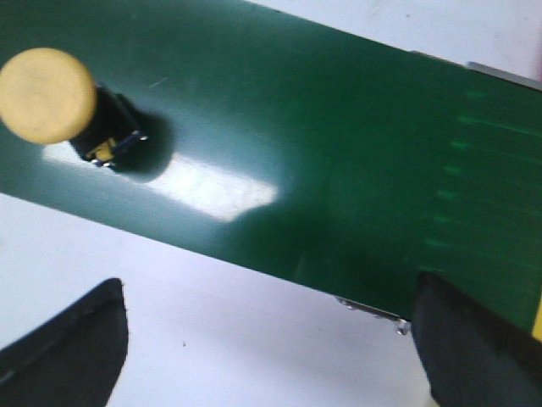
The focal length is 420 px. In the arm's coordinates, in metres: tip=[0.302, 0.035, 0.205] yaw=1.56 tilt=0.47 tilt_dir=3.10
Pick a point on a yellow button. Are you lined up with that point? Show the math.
Yellow button: pixel (47, 91)
Spot straight below the gripper: (273, 274)
Gap right in the picture ≈ -0.087 m
Gap up in the picture ≈ 0.079 m
Picture right, in the arm's axes = (cos(yaw), sin(yaw)) = (cos(1.56), sin(1.56)) = (0.011, 1.000)
Picture up, in the arm's axes = (-sin(yaw), cos(yaw)) = (-1.000, 0.011)
Move = gap right × picture right + gap up × picture up = -0.087 × (0.011, 1.000) + 0.079 × (-1.000, 0.011) = (-0.080, -0.086) m
Goal = tip + move = (0.302, 0.035) + (-0.080, -0.086) = (0.222, -0.051) m
Length of the move = √((-0.080)² + (-0.086)²) = 0.117 m
Lined up (within 0.02 m)? 0.117 ≥ 0.02, so no
